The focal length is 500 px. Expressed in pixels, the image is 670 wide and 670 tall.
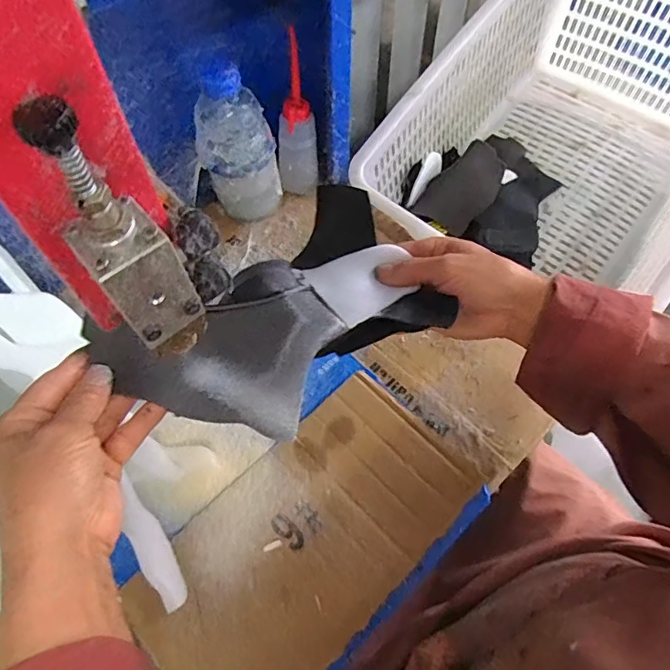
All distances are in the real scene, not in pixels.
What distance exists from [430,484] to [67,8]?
421 mm

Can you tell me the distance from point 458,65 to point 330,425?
1.873 feet

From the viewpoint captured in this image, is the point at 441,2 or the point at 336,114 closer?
the point at 336,114

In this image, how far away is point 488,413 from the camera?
1.657ft

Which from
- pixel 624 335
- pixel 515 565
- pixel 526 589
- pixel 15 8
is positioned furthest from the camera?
pixel 515 565

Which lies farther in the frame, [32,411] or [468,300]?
[468,300]

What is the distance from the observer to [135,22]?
47.3 centimetres

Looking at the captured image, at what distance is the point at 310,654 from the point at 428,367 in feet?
0.936

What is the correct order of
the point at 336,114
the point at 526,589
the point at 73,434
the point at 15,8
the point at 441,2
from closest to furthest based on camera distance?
the point at 15,8 → the point at 73,434 → the point at 526,589 → the point at 336,114 → the point at 441,2

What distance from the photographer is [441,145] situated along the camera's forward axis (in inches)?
31.43

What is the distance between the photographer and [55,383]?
0.316 meters

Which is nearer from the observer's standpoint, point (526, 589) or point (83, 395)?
point (83, 395)

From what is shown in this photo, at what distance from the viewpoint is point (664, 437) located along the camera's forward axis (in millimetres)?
360

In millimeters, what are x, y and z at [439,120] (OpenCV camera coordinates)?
(159, -325, 759)

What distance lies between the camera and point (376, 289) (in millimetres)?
409

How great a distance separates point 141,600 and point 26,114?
0.383 meters

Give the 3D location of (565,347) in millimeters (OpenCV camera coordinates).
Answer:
(171, 9, 372)

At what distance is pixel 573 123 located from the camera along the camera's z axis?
887 mm

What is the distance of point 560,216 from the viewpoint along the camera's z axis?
821 millimetres

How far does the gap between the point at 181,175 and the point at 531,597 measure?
0.552 metres

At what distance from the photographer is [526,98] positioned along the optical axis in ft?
3.040

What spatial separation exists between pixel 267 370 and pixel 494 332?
0.597ft

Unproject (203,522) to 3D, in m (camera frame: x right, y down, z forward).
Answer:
(-0.118, 0.168, 0.448)
